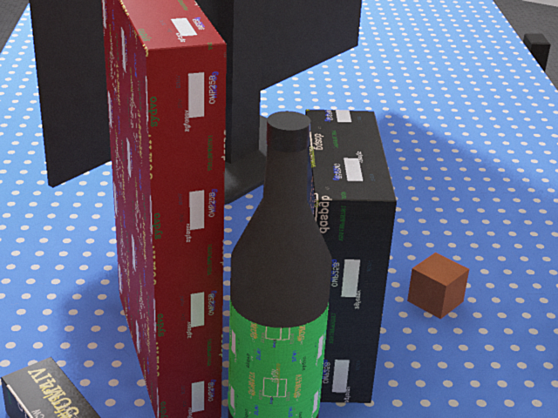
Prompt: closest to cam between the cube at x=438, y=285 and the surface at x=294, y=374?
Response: The surface at x=294, y=374.

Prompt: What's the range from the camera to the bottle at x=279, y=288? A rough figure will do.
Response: Roughly 26 inches.

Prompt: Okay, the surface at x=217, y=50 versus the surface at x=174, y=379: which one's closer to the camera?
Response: The surface at x=217, y=50.

